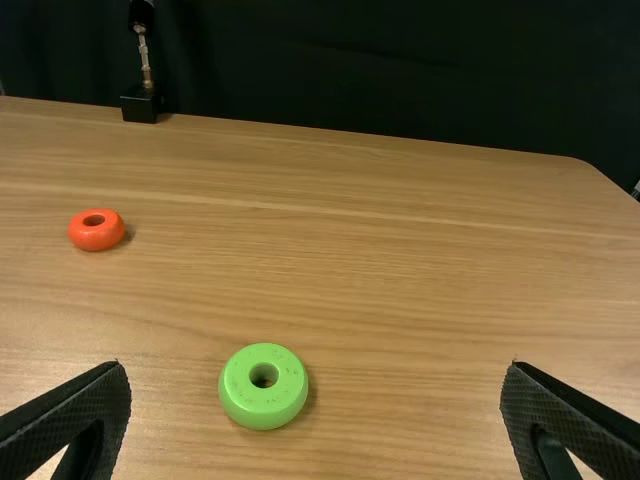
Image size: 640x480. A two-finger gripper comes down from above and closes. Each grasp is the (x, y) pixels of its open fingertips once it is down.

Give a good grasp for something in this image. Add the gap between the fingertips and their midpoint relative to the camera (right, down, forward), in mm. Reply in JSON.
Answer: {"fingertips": [[201, 391], [323, 394]], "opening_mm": 74, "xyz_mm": [-31, 93, 237]}

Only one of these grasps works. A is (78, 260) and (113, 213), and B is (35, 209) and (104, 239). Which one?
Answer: A

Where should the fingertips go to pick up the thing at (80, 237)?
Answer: [[57, 244], [138, 227]]

